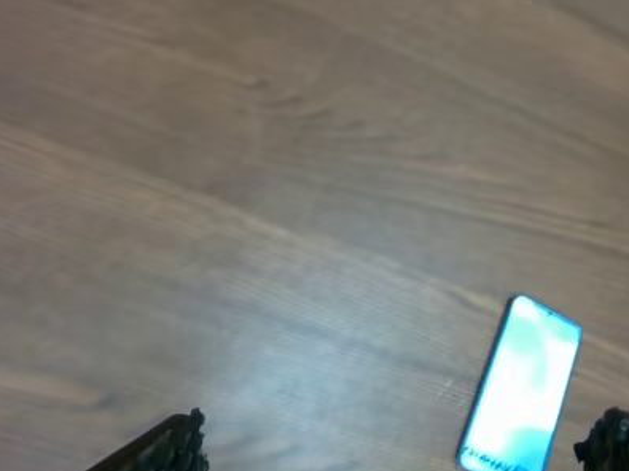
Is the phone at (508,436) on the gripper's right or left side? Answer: right
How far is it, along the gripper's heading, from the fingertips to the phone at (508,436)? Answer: 9.8in
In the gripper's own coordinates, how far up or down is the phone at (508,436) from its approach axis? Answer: 9.7in down
